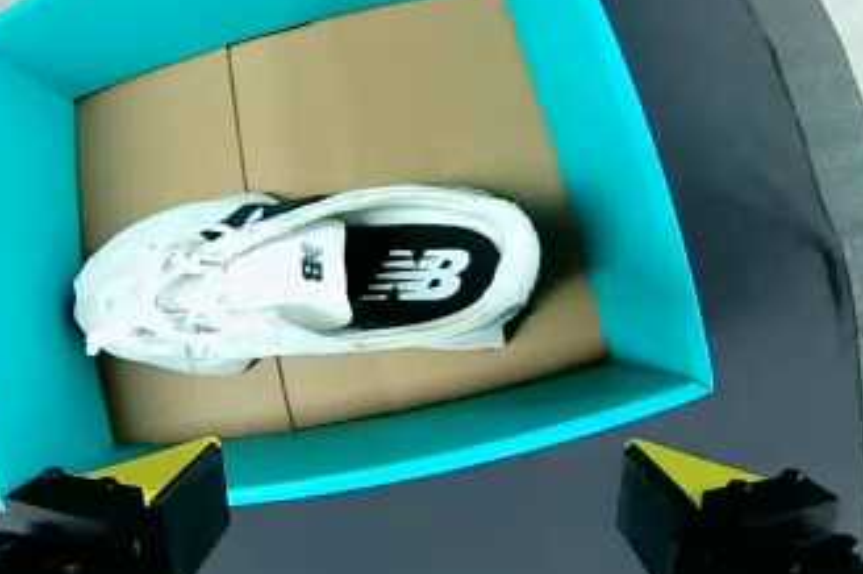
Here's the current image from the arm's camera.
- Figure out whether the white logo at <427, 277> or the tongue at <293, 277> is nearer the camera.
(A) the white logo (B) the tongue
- B
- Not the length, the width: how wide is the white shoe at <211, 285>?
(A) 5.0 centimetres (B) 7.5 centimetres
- B
